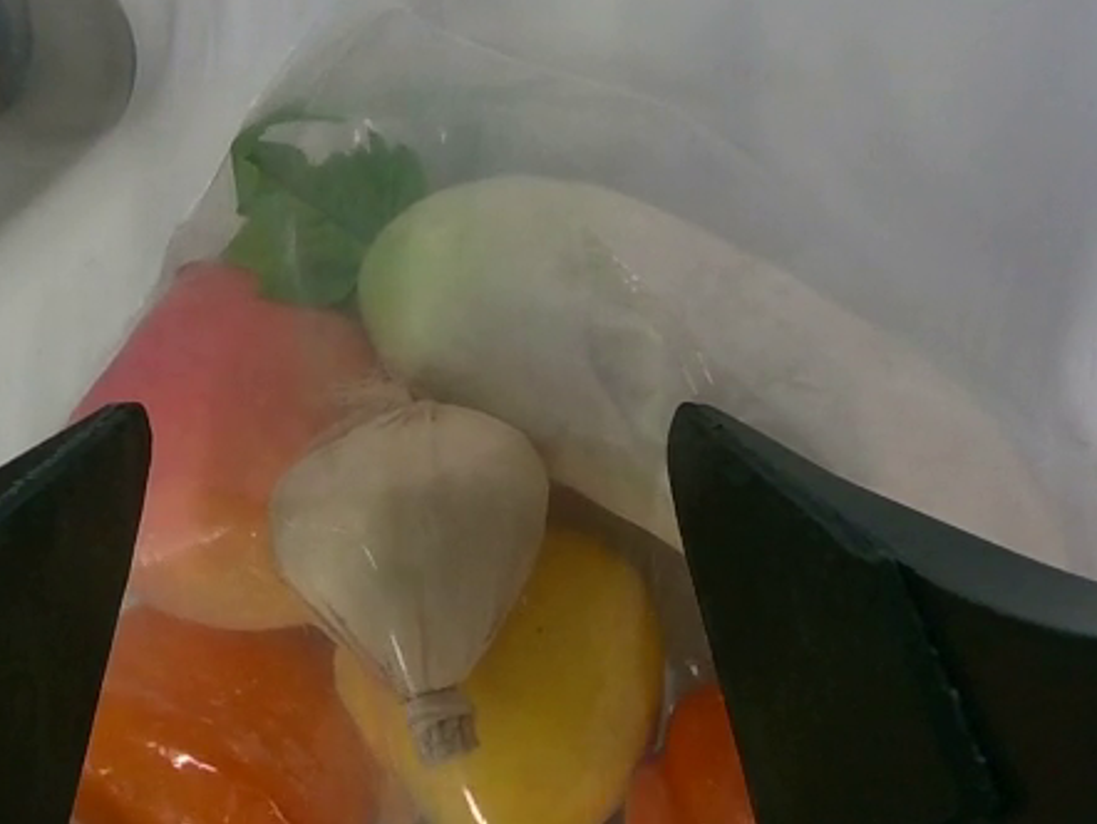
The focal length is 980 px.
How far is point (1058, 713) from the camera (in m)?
0.06
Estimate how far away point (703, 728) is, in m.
0.17
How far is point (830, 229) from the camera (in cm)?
18.7
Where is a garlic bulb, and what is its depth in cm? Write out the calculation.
Position in the image: (410, 522)
Endpoints: (339, 640), (546, 482)
Size in the image = sqrt((546 - 339)^2 + (640 - 482)^2) = 260 px
True size: about 4.5 cm
Depth = focal length * true size / size in the image = 980 * 4.5 / 260 = 17.0 cm
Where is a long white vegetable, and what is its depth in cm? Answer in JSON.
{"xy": [569, 311], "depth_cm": 19.0}
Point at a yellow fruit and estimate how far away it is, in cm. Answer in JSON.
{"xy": [564, 691], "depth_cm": 16.8}
